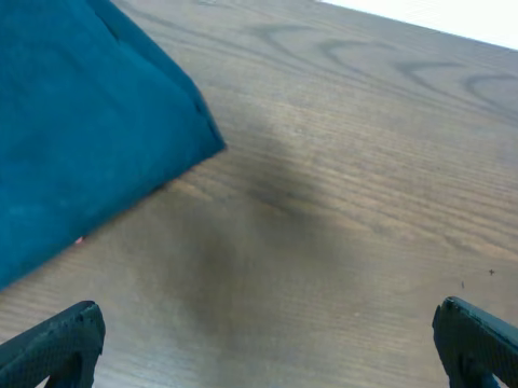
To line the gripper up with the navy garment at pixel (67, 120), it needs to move 15.4 cm left.
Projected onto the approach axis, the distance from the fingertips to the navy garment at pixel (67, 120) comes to 19.2 cm.
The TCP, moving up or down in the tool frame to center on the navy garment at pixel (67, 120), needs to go 0.6 cm up.
